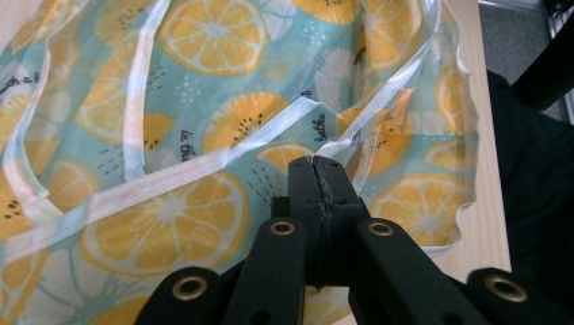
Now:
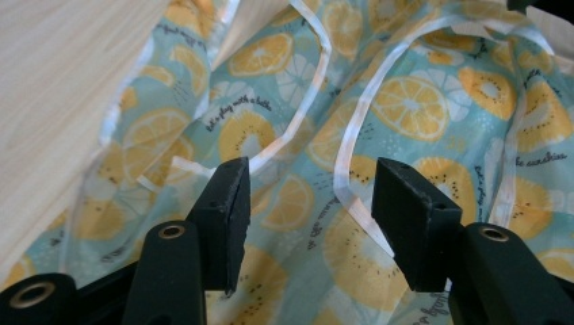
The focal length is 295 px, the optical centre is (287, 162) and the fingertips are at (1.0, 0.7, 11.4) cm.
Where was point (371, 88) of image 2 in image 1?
[157, 14]
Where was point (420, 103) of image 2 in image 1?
[228, 26]
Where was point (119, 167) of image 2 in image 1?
out of view
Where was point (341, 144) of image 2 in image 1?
[127, 102]
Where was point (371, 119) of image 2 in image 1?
[161, 60]
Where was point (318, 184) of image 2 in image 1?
[104, 167]
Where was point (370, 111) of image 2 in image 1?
[157, 48]
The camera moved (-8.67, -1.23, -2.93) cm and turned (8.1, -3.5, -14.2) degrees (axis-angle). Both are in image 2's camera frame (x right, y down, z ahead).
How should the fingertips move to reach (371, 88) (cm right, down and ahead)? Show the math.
Match in image 1: (157, 14)
Lens distortion: small
Without the rotation = (157, 14) rotated by (-8.1, 3.5, 14.2) degrees = (217, 43)
Shift in x = 217 - 371 = -154 px
Pixels from centre = 217 - 287 = -70 px
Depth = (focal length * move right - pixels from centre * move ahead) / shift = (295 * (-8.67) - (-70) * (-2.93)) / (-154) = (-2557.65 - 205.1) / (-154) = -2762.75 / (-154) = 17.9 cm
Right of the camera = (x - centre x) * depth / focal length = (371 - 287) * 17.9 / 295 = 5.1 cm
Down from the camera = (y - centre y) * depth / focal length = (88 - 162) * 17.9 / 295 = -4.5 cm
From the fingertips = (right, down, depth) - fingertips = (5.1, -4.5, 17.9) - (1.0, 0.7, 11.4) = (4.1, -5.2, 6.5) cm
Is that point where the fingertips would close? no
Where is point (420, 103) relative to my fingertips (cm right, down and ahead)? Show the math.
Match in image 1: (228, 26)
Lens distortion: small
Without the rotation = (228, 26) rotated by (-8.1, 3.5, 14.2) degrees = (277, 67)
Shift in x = 277 - 420 = -143 px
Pixels from centre = 277 - 287 = -10 px
Depth = (focal length * move right - pixels from centre * move ahead) / shift = (295 * (-8.67) - (-10) * (-2.93)) / (-143) = (-2557.65 - 29.3) / (-143) = -2586.95 / (-143) = 18.1 cm
Right of the camera = (x - centre x) * depth / focal length = (420 - 287) * 18.1 / 295 = 8.2 cm
Down from the camera = (y - centre y) * depth / focal length = (103 - 162) * 18.1 / 295 = -3.6 cm
From the fingertips = (right, down, depth) - fingertips = (8.2, -3.6, 18.1) - (1.0, 0.7, 11.4) = (7.2, -4.3, 6.7) cm
Is that point where the fingertips would close? no
